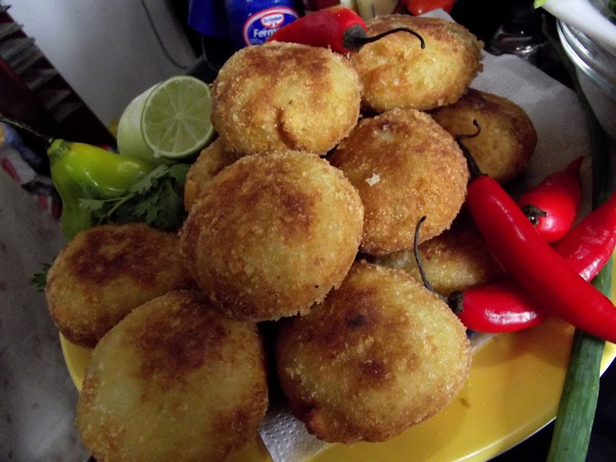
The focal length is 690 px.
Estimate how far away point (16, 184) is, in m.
0.511
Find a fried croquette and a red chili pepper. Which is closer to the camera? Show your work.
Fried croquette: at (371, 357), depth ≈ 24.6 cm
Red chili pepper: at (332, 30), depth ≈ 30.6 cm
Depths: 24.6 < 30.6
Closer: fried croquette
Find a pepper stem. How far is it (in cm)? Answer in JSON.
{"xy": [419, 261], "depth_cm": 26.5}
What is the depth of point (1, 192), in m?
0.497
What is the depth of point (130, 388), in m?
0.252
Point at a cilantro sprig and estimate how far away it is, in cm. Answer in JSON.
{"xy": [146, 200], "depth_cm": 33.4}
